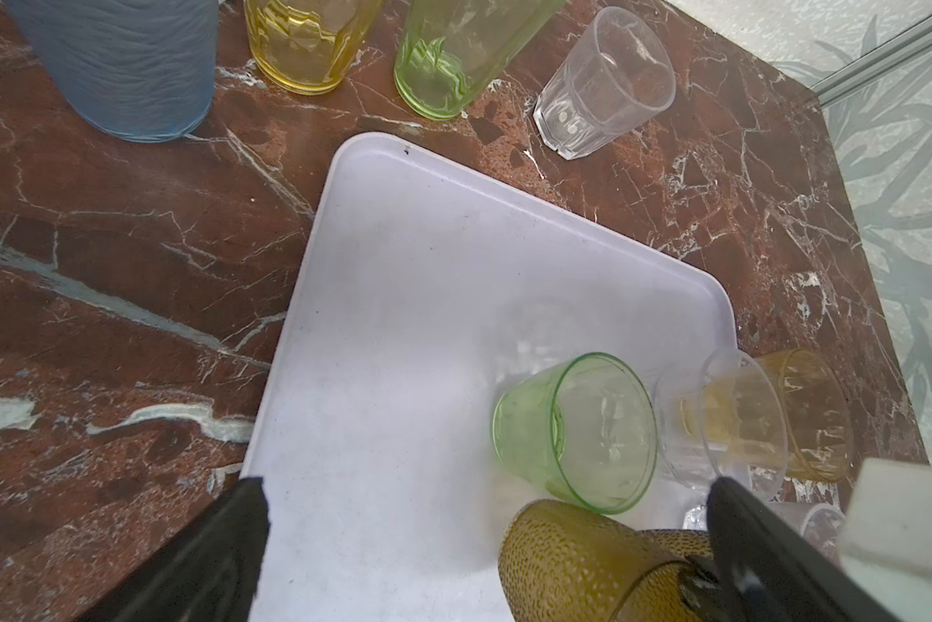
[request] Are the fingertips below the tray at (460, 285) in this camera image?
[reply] yes
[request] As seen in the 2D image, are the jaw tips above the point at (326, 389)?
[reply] no
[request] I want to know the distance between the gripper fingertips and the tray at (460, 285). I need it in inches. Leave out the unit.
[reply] 8.1
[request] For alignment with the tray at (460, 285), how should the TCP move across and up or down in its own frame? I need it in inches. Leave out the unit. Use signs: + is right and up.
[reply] (-0.8, -2.5)
